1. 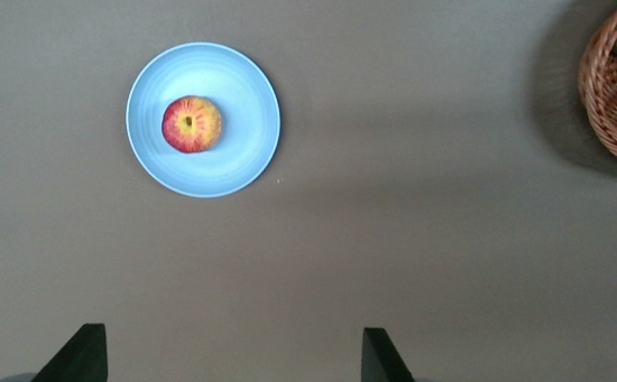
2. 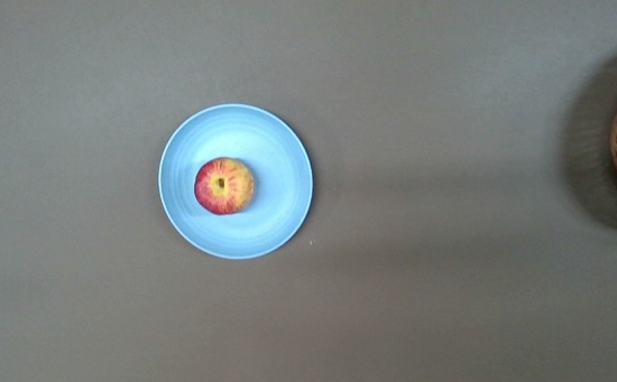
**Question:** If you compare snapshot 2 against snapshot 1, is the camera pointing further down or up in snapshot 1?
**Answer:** down

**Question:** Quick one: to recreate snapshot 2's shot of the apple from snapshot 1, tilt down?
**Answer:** no

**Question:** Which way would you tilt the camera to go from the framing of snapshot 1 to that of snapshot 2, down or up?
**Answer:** up

